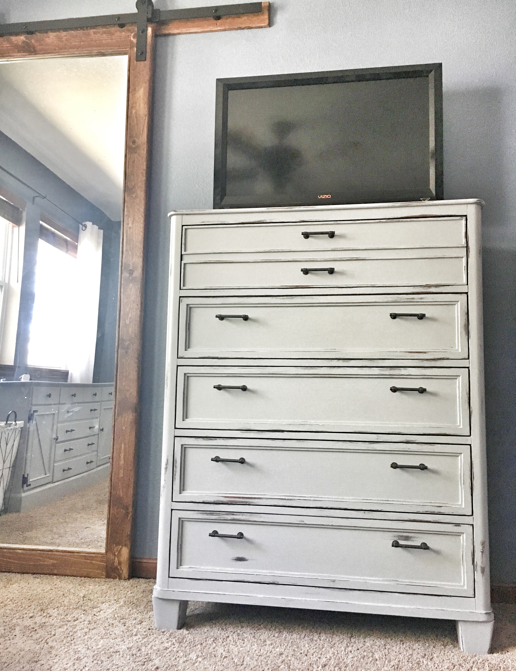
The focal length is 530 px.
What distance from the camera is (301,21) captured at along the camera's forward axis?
222cm

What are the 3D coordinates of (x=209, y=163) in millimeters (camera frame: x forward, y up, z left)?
(2238, 728, 203)

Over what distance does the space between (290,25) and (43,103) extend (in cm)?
112

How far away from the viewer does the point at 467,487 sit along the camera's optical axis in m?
1.52

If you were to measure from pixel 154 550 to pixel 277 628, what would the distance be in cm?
65

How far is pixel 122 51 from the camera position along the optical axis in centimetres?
229

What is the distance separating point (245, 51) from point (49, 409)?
1.72m

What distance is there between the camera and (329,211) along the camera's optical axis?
168 cm

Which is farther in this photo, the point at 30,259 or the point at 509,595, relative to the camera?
the point at 30,259

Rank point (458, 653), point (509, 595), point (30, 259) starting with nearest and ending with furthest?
1. point (458, 653)
2. point (509, 595)
3. point (30, 259)

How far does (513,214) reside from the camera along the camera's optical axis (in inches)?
80.0

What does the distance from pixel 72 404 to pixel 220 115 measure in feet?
4.18

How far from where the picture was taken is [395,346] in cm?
160

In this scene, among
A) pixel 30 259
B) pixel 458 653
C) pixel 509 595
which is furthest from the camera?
pixel 30 259

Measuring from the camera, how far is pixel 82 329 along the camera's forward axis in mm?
2205

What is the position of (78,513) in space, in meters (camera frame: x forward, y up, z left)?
(2.12, -0.71, 0.72)

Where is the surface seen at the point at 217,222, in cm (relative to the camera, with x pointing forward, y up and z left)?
(173, 37, 13)

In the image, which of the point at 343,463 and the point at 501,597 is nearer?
the point at 343,463

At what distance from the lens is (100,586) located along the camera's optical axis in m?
1.96

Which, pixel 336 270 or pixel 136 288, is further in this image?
pixel 136 288

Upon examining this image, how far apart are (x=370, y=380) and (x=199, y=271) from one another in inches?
25.4

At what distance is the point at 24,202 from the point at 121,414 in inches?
39.9

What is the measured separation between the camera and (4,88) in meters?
2.38
